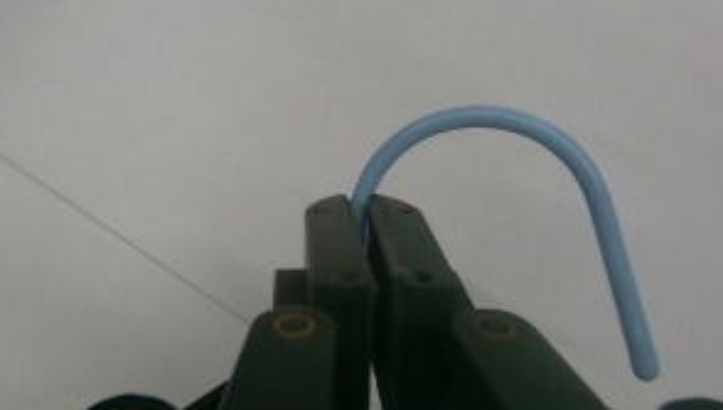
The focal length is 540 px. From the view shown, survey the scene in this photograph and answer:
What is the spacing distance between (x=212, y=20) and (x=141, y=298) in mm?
100

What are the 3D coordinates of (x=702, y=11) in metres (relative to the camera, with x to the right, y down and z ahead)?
(0.113, -0.065, 0.191)

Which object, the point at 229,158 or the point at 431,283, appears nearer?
the point at 431,283

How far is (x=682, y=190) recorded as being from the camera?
0.571 feet

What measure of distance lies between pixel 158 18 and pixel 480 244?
136 millimetres

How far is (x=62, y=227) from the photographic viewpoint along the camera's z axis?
0.542ft

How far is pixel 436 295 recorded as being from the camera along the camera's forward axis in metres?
0.076

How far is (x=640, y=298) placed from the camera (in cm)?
16.5

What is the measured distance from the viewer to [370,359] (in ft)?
0.246

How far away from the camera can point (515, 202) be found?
172 mm

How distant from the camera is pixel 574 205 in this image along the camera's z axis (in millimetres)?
172

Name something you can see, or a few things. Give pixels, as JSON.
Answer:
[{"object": "blue hook", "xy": [527, 116]}]

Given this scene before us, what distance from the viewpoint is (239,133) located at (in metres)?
0.176

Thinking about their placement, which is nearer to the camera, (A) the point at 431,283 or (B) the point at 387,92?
(A) the point at 431,283

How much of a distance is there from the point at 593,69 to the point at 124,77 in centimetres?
15.9

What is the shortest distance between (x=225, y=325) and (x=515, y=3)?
0.477ft

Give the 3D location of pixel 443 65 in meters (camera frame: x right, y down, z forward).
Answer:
(0.027, -0.047, 0.184)

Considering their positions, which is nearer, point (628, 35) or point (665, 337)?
point (665, 337)
